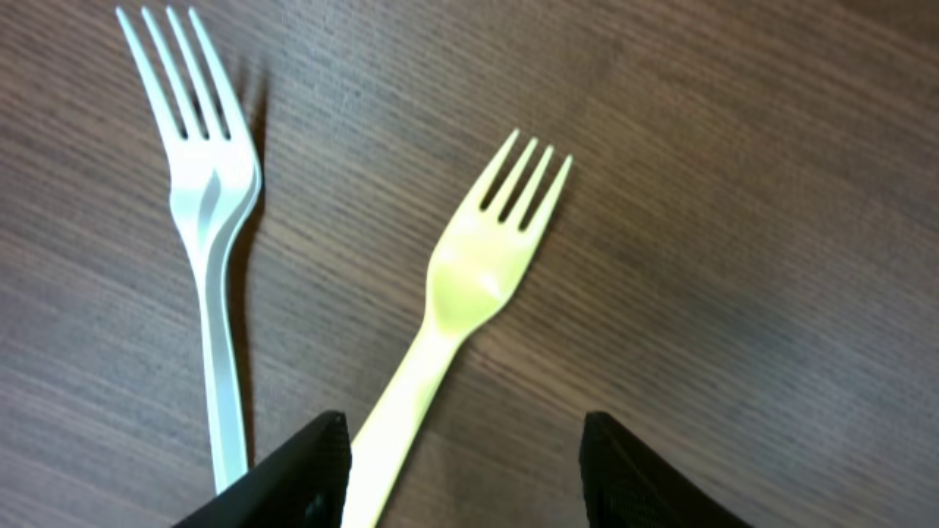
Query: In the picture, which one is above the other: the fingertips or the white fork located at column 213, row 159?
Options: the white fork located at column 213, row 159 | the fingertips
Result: the white fork located at column 213, row 159
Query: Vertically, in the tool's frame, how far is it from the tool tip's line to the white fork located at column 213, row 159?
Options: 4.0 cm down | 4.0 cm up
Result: 4.0 cm up
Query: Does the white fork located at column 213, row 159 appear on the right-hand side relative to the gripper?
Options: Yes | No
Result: No
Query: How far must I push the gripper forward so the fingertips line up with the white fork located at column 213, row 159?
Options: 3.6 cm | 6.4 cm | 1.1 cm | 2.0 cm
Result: 6.4 cm
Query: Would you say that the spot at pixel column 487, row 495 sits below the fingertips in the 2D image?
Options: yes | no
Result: yes
